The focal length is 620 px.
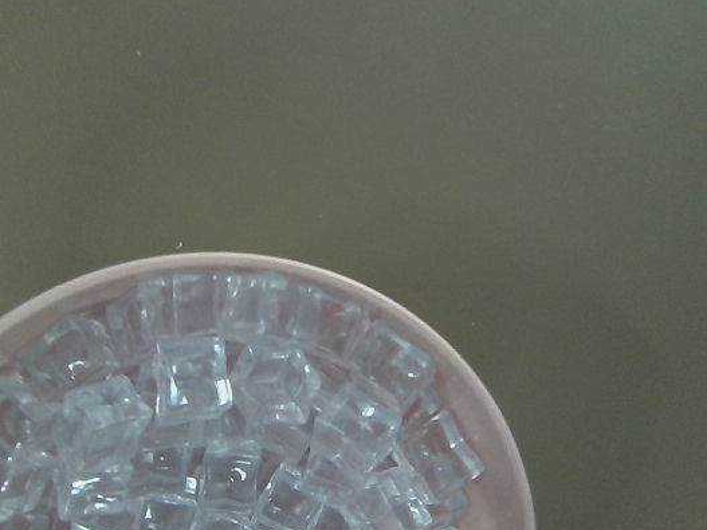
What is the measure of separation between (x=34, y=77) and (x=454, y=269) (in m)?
0.20

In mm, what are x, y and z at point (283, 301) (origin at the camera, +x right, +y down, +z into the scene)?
(-22, 11, 194)

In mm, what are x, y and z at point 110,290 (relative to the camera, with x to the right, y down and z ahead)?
(-73, 8, 186)

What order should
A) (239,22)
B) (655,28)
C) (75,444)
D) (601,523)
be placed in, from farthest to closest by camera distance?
(601,523) → (655,28) → (239,22) → (75,444)

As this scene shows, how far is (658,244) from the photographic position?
297mm

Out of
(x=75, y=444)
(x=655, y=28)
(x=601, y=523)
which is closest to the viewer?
(x=75, y=444)

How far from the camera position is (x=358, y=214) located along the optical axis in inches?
10.86

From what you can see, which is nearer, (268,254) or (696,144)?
(268,254)

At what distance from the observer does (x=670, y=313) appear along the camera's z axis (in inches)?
11.88

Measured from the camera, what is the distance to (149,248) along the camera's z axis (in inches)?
10.45

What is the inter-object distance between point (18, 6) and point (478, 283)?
22.7 cm

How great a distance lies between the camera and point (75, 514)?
0.695ft

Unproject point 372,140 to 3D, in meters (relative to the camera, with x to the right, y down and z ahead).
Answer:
(0.008, -0.055, 0.274)

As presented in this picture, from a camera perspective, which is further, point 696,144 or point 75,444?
point 696,144

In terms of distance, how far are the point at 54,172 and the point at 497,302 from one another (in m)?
0.20

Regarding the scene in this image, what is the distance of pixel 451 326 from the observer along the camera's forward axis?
0.29 m

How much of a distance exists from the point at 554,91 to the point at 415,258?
0.324 feet

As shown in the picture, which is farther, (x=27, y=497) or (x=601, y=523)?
(x=601, y=523)

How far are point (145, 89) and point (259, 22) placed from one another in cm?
5.6

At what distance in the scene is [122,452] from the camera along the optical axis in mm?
209

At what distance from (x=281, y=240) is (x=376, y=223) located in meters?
0.04

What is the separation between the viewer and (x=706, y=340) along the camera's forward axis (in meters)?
0.31

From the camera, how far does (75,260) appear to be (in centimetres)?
26.1
